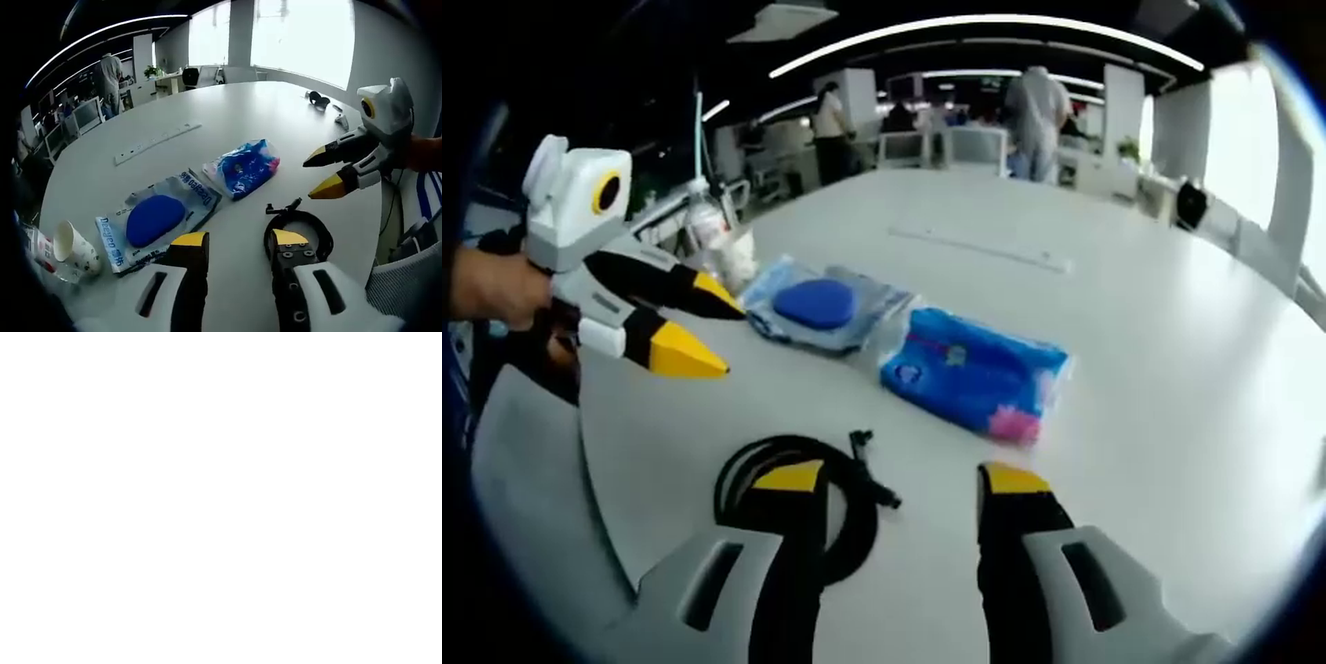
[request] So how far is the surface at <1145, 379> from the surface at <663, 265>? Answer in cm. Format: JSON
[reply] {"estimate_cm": 42.0}
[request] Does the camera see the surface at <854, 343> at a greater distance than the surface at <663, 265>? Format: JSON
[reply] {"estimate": true}
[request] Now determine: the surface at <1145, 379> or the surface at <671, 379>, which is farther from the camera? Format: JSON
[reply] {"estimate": "surface at <671, 379>"}
